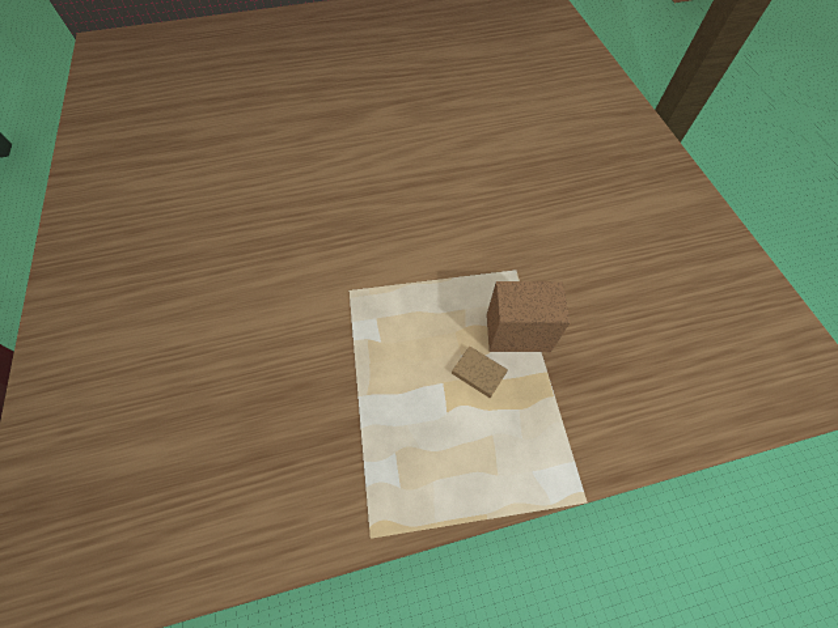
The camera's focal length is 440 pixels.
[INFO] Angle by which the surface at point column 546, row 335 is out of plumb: 0°
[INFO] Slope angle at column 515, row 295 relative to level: 0°
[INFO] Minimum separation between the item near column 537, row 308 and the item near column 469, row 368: 0.014 meters
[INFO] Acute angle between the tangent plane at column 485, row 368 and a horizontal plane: 0°
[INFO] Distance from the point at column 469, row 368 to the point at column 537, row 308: 0.122 meters
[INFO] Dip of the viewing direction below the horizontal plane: 61°
